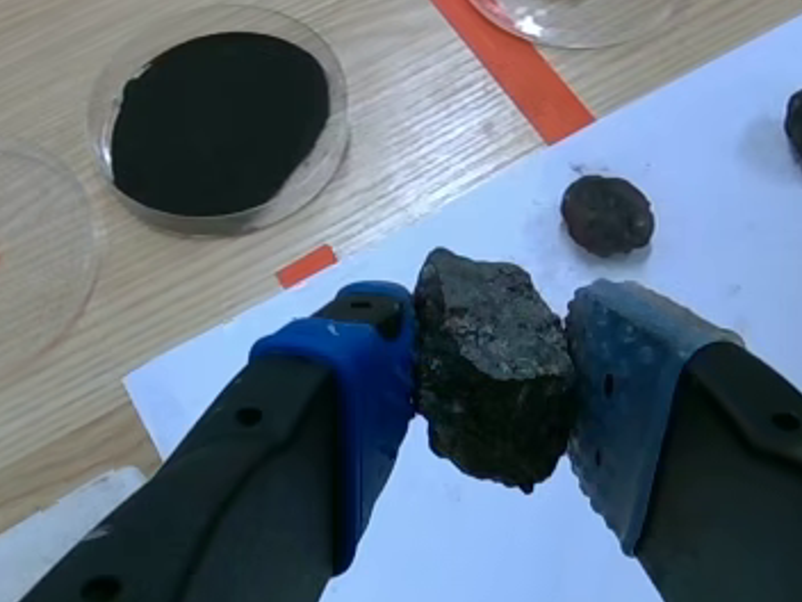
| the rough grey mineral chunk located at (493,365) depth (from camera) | 13.7 centimeters |
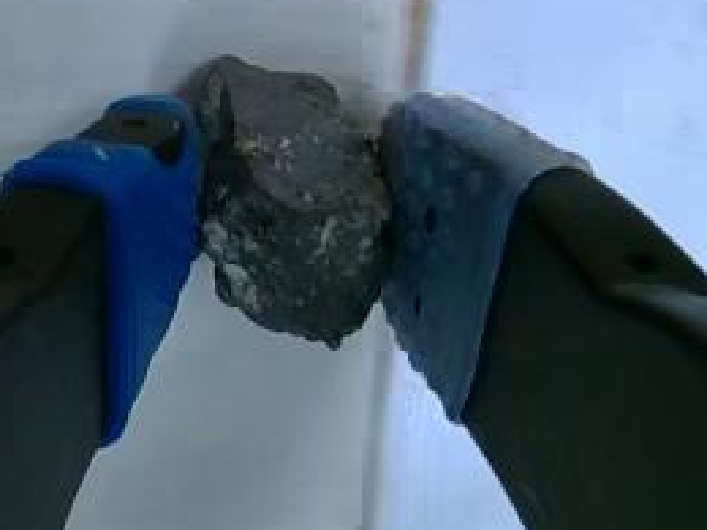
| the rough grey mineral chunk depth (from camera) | 13.0 centimeters |
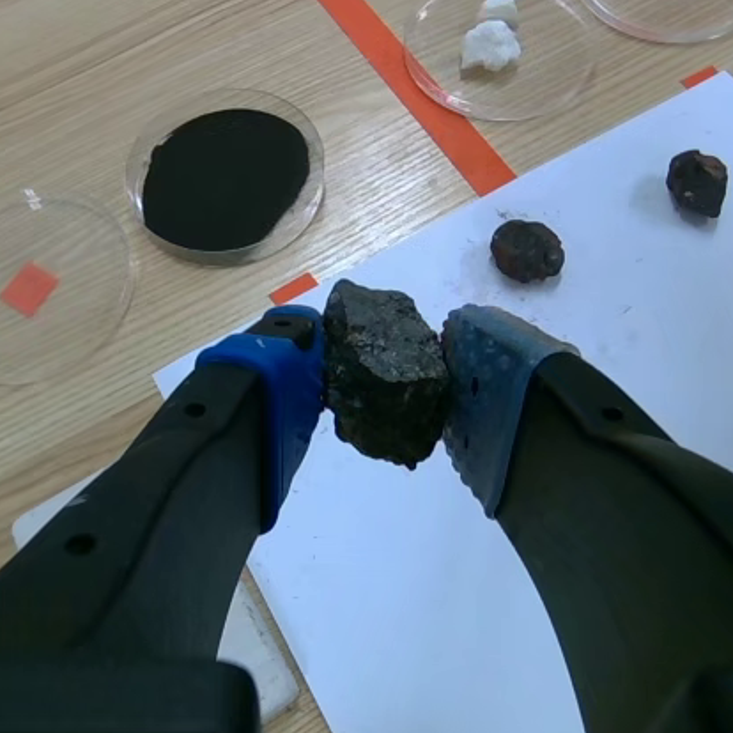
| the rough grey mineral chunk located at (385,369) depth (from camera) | 13.6 centimeters |
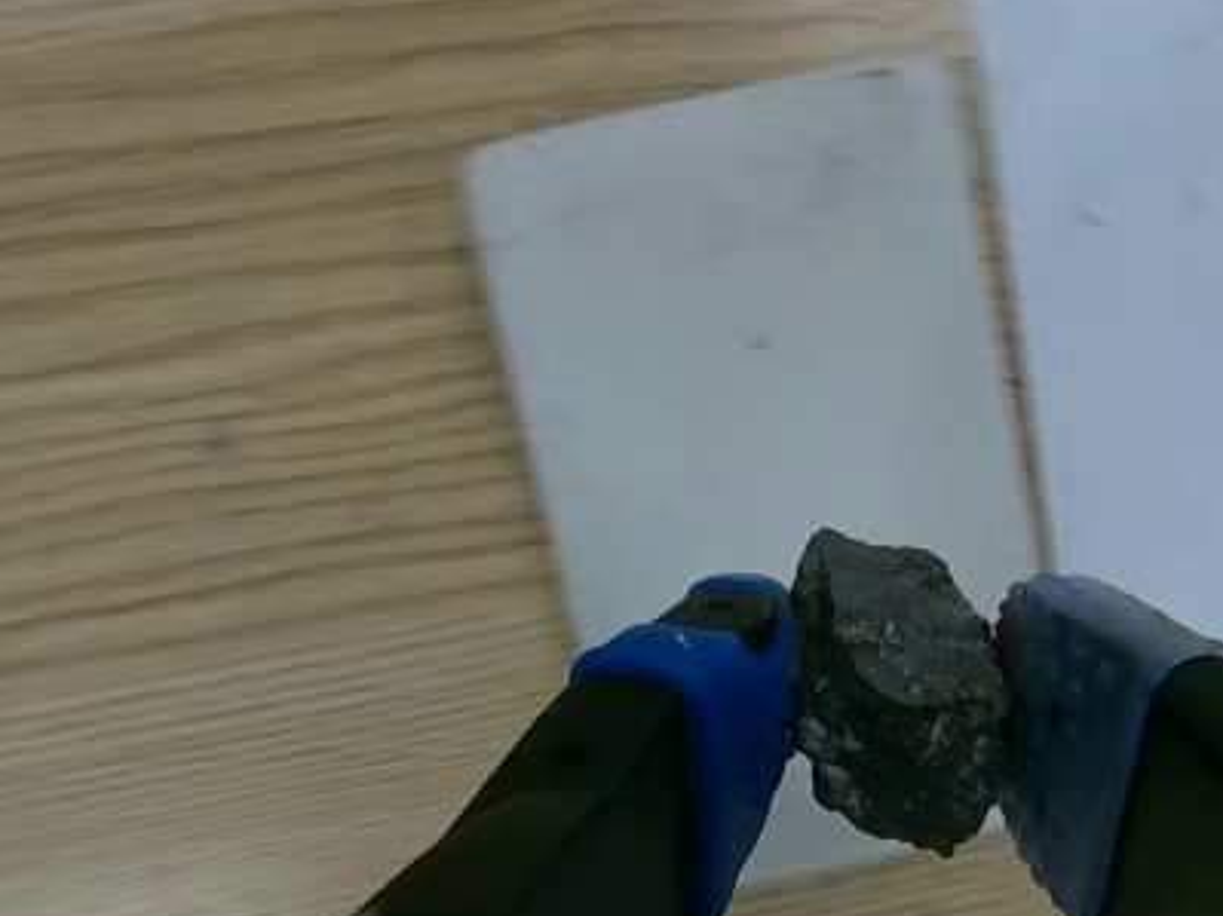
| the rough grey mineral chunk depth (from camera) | 13.0 centimeters |
